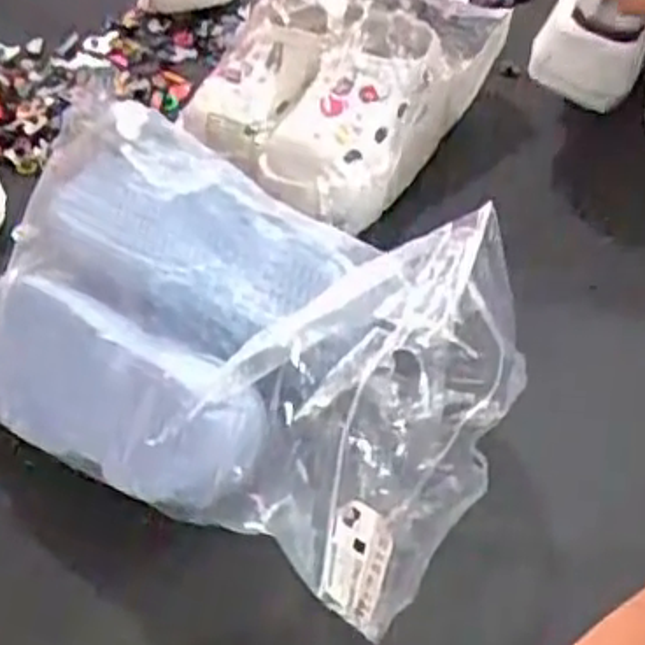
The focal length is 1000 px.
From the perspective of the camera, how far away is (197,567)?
61.3 cm

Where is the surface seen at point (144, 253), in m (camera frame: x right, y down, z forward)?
(-0.126, -0.048, 0.716)

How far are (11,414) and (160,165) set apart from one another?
207mm

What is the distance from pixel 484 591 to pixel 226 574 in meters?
0.163

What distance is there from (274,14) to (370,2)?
97 millimetres

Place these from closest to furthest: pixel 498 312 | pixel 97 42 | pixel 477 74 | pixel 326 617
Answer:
pixel 326 617 → pixel 498 312 → pixel 477 74 → pixel 97 42

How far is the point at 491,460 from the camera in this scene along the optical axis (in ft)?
2.155

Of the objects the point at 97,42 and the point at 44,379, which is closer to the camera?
the point at 44,379

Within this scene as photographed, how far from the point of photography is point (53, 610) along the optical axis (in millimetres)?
618

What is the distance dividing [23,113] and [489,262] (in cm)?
61.1

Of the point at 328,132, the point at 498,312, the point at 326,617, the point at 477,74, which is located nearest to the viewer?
the point at 326,617

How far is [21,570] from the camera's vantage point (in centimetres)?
64.0

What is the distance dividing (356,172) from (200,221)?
221mm

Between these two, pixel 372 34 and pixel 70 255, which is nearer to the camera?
pixel 70 255

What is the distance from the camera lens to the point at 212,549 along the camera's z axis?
2.021ft

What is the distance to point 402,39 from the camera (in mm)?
950

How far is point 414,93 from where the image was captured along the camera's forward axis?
0.951 m

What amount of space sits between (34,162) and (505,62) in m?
0.496

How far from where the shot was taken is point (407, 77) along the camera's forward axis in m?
0.943

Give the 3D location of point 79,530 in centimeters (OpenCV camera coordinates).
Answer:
(-15.8, 13.6, 64.8)

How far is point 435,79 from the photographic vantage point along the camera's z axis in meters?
0.983

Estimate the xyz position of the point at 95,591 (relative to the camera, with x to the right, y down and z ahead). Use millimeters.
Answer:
(-142, 169, 620)

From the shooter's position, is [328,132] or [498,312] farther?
[328,132]
